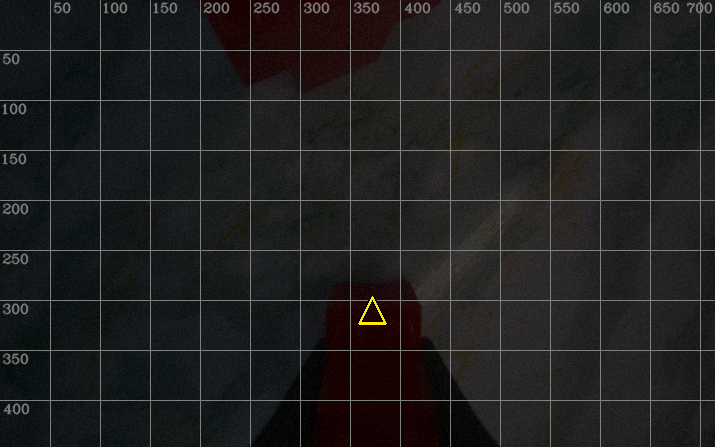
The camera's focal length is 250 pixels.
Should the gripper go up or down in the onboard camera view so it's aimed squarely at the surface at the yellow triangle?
up
